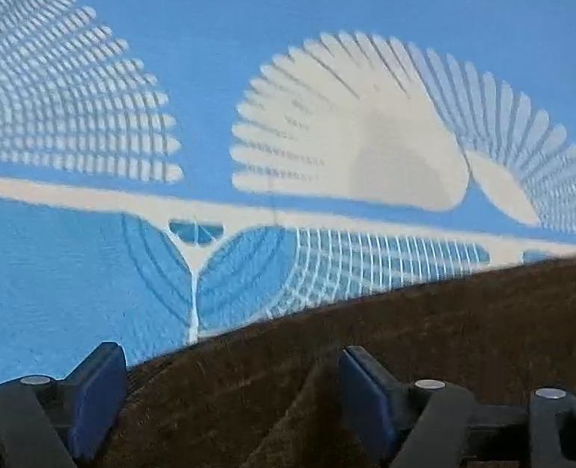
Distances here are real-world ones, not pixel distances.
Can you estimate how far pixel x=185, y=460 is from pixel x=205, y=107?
It's about 17.3 cm.

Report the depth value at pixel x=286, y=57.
I'd say 30.8 cm.

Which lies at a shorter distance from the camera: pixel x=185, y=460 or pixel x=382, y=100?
Pixel x=185, y=460, by the look of it.

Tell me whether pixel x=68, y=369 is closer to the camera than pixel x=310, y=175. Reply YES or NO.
YES

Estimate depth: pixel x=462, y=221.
27.2 cm, roughly.

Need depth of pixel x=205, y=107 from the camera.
Around 26.5 cm.

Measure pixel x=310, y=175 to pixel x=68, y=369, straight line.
approx 14.1 cm

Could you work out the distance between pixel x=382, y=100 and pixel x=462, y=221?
Around 8.6 cm.

